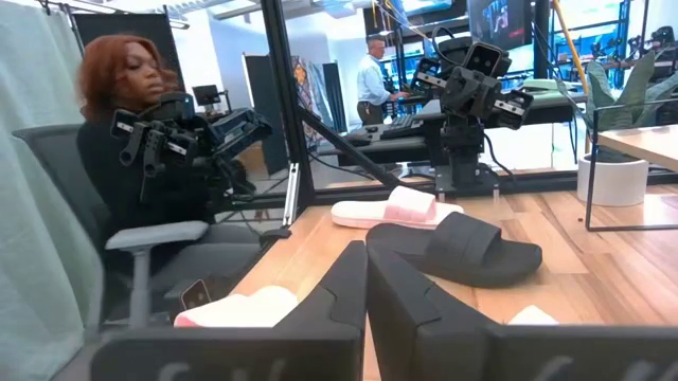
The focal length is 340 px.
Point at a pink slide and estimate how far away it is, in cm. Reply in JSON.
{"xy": [410, 210], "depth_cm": 58.6}
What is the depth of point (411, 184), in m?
0.784
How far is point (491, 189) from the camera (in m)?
0.695
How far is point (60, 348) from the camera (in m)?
1.216
